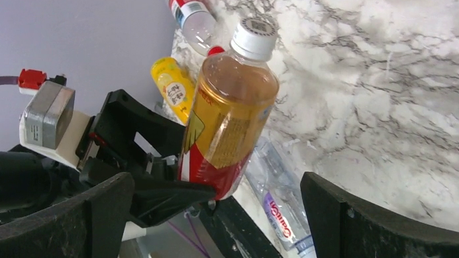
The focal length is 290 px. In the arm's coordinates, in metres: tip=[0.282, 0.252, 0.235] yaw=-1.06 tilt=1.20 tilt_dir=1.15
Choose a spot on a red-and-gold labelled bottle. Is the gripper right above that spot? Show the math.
Red-and-gold labelled bottle: at (237, 89)
Going straight down, the gripper lands at: (414, 155)
Offset right in the picture ≈ -0.045 m
Offset up in the picture ≈ 0.055 m
Picture right, in the arm's axes = (cos(yaw), sin(yaw)) = (cos(-1.06), sin(-1.06)) = (0.489, -0.872)
Picture up, in the arm's axes = (-sin(yaw), cos(yaw)) = (0.872, 0.489)
Move = offset right × picture right + offset up × picture up = -0.045 × (0.489, -0.872) + 0.055 × (0.872, 0.489) = (0.026, 0.066) m
Goal = tip + move = (0.282, 0.252) + (0.026, 0.066) = (0.308, 0.318) m
Distance to move = √(0.026² + 0.066²) = 0.071 m
Lined up (within 0.02 m)? 0.071 ≥ 0.02, so no
